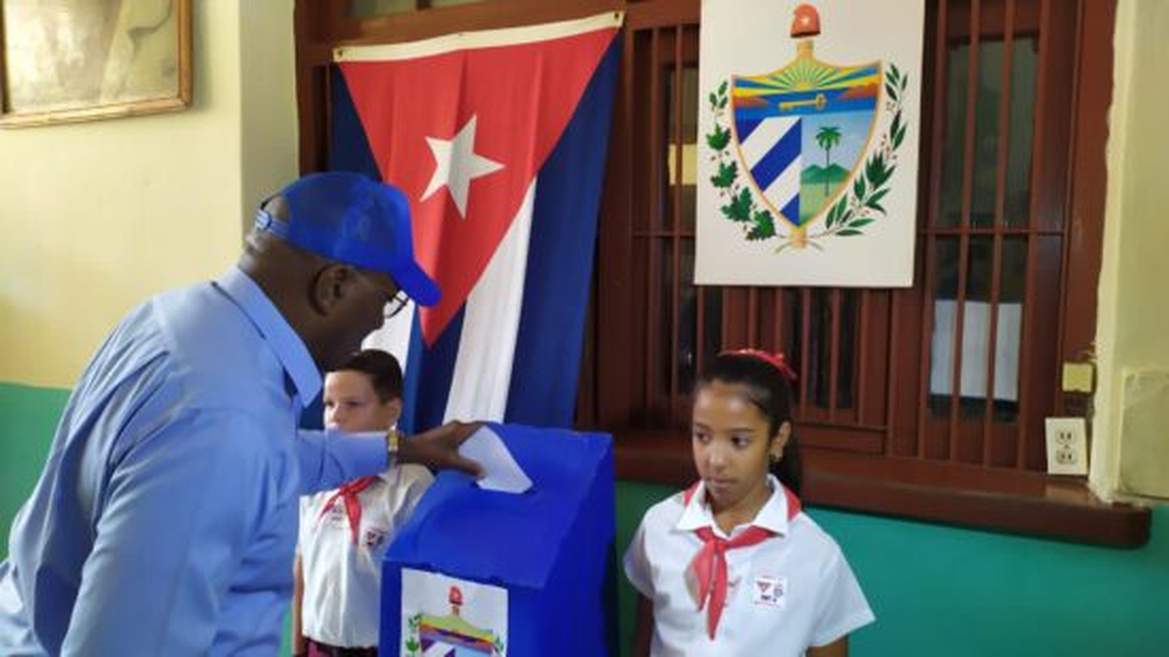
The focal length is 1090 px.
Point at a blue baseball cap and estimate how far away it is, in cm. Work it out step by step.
Location: (353, 228)
Endpoints: (281, 190), (441, 294)
Apparent span = sqrt((441 - 281)^2 + (294 - 190)^2) = 191 px
Real span: about 28.8 cm
Depth = focal length * real span / apparent span = 1090 * 28.8 / 191 = 164.4 cm
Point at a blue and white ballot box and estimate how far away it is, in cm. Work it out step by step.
Location: (509, 558)
Endpoints: (381, 653), (611, 475)
Apparent span = sqrt((611 - 381)^2 + (653 - 475)^2) = 291 px
Real span: about 51.9 cm
Depth = focal length * real span / apparent span = 1090 * 51.9 / 291 = 194.4 cm
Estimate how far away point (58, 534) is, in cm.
156.1
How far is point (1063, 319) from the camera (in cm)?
220.3
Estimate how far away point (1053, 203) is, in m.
2.227
